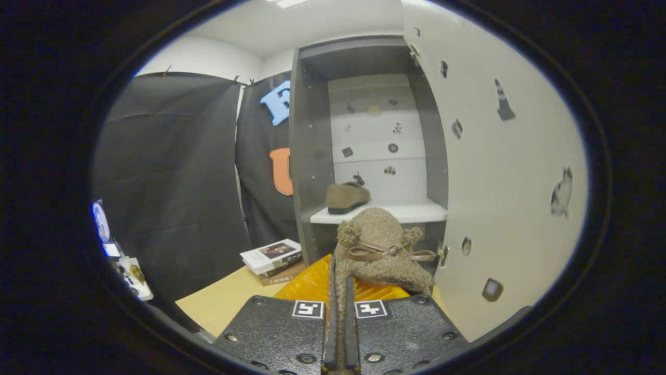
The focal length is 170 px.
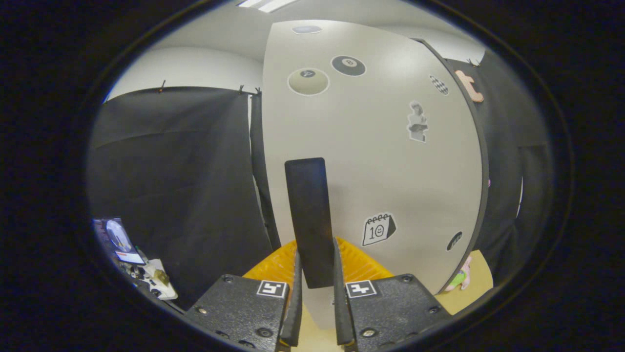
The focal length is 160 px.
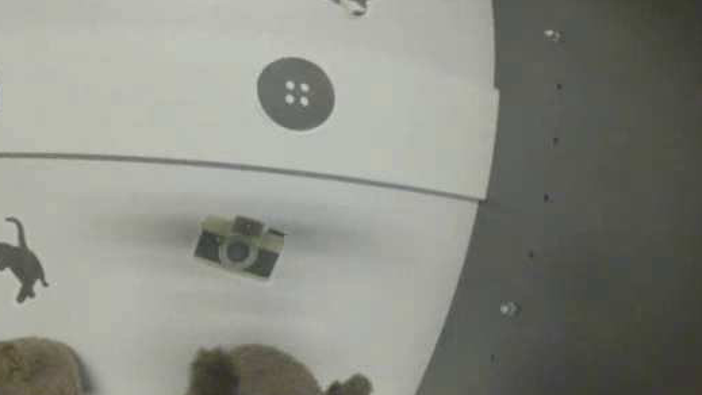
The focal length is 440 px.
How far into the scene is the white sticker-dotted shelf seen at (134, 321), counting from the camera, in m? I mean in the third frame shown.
Around 0.216m.
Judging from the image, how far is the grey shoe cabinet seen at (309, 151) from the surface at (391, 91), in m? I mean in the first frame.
Around 0.461m.
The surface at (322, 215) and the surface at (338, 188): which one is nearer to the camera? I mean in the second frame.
The surface at (322, 215).
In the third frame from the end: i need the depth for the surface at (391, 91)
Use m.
Around 0.551m.
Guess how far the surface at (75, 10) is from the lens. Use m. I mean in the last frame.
Around 0.178m.
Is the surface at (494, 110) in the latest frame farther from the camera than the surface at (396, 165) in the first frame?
No.
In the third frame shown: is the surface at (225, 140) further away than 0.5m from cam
No.
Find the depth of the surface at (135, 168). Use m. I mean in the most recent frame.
Around 0.203m.
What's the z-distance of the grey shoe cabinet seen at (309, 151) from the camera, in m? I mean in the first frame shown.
Around 0.464m.
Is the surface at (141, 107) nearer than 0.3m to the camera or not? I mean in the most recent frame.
Yes.
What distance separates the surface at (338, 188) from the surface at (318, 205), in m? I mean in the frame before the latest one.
Around 0.054m.
